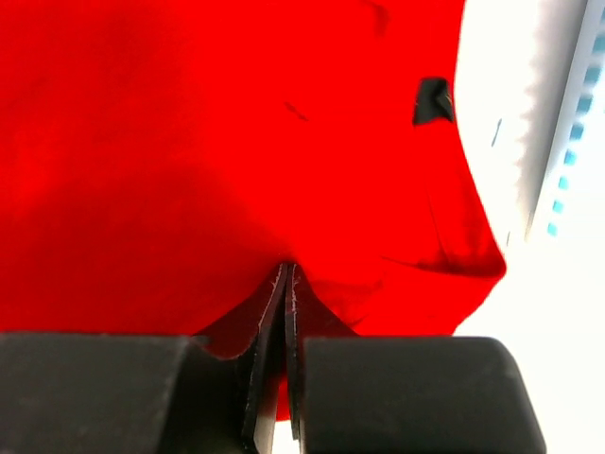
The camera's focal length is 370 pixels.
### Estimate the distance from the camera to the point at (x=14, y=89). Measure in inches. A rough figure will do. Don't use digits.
four inches

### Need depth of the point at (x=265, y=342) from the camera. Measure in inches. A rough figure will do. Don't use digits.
three inches

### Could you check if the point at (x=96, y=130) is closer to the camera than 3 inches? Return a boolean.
false

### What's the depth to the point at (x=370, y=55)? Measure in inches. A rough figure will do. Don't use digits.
five inches

